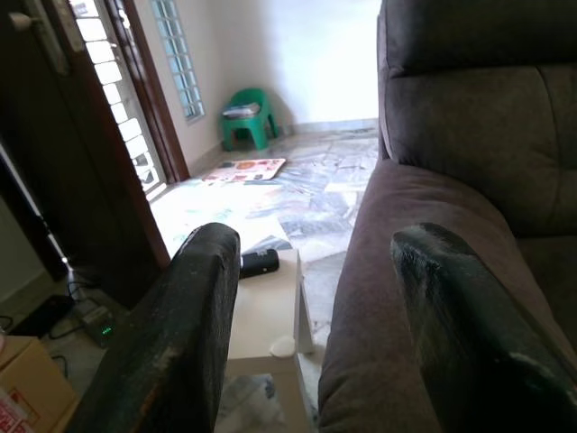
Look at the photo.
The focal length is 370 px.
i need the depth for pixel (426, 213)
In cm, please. I'd estimate 58.9 centimeters.
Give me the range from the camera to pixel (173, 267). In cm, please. The camera is 7.4 centimeters from pixel (173, 267).
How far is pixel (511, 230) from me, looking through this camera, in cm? The camera is 72.6 centimeters from pixel (511, 230).
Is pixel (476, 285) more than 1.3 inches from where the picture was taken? yes
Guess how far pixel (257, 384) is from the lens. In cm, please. Close to 103.3 centimeters.
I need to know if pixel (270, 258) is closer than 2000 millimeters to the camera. yes
